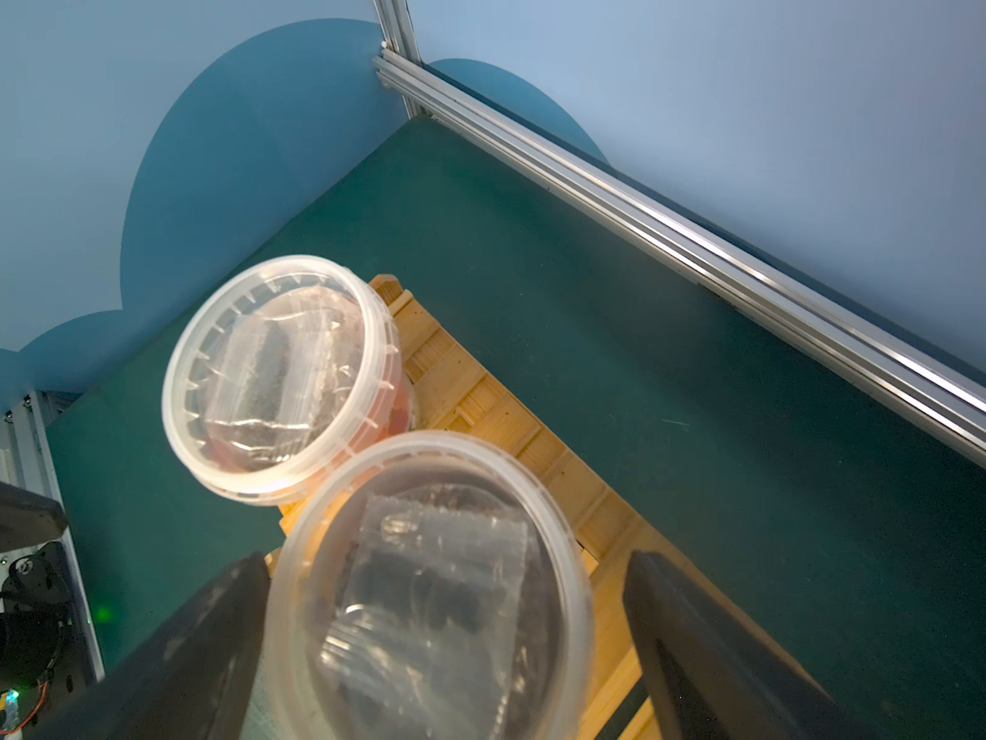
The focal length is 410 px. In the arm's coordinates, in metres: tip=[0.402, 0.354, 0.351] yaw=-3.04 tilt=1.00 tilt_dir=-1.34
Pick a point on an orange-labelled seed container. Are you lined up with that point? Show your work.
Orange-labelled seed container: pixel (432, 591)
Going straight down, the gripper lands at: (444, 582)
Offset right in the image ≈ 0.000 m
Offset up in the image ≈ -0.002 m
Image right, in the arm's axes = (cos(yaw), sin(yaw)) = (cos(-3.04), sin(-3.04)) = (-0.995, -0.101)
Image up, in the arm's axes = (-sin(yaw), cos(yaw)) = (0.101, -0.995)
Move = offset right × image right + offset up × image up = 0.000 × (-0.995, -0.101) + (-0.002) × (0.101, -0.995) = (0.000, 0.002) m
New position = tip + move = (0.402, 0.354) + (0.000, 0.002) = (0.402, 0.356) m
Distance to move = √(0.000² + 0.002²) = 0.002 m
Lined up (within 0.02 m)? 0.002 < 0.02, so yes
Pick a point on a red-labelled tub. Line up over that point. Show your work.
Red-labelled tub: pixel (285, 378)
Going straight down, the gripper lands at: (444, 582)
Offset right in the image ≈ -0.043 m
Offset up in the image ≈ 0.047 m
Image right, in the arm's axes = (cos(yaw), sin(yaw)) = (cos(-3.04), sin(-3.04)) = (-0.995, -0.101)
Image up, in the arm's axes = (-sin(yaw), cos(yaw)) = (0.101, -0.995)
Move = offset right × image right + offset up × image up = -0.043 × (-0.995, -0.101) + 0.047 × (0.101, -0.995) = (0.048, -0.042) m
New position = tip + move = (0.402, 0.354) + (0.048, -0.042) = (0.450, 0.312) m
Distance to move = √(0.048² + (-0.042)²) = 0.064 m
Lined up to begin with (within 0.02 m)? 0.064 ≥ 0.02, so no
